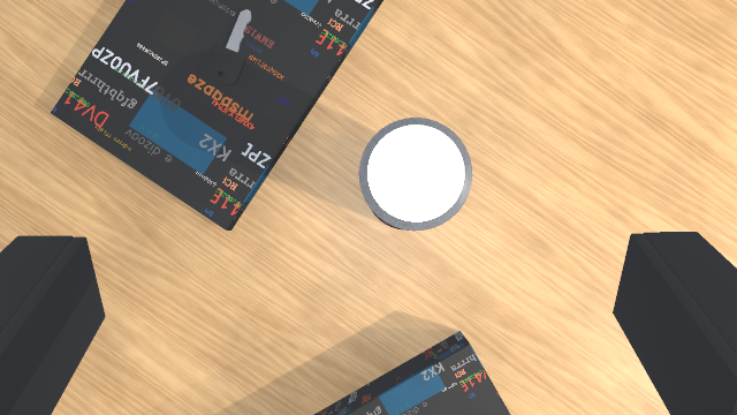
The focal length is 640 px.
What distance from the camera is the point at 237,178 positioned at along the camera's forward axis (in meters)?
0.42

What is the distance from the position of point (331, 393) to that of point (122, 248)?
171mm

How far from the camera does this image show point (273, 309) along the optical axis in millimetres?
428

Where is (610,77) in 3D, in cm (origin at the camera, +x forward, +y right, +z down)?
(42.8, 16.2, -8.7)

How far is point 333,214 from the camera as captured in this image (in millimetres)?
429

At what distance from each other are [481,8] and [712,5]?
6.05 inches

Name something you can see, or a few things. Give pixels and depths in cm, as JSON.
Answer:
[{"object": "book", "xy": [198, 114], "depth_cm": 41.8}, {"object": "can", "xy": [415, 174], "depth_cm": 29.5}]

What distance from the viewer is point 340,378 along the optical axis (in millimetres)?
426

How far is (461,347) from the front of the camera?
37.9cm

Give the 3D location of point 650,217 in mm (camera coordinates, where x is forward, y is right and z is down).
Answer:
(424, 187, 7)

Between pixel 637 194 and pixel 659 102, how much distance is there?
6.3 centimetres

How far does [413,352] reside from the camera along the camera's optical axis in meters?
0.42

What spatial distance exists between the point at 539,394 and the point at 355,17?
0.904ft

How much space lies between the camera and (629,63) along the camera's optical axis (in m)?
0.43

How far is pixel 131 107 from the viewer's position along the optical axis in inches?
16.49
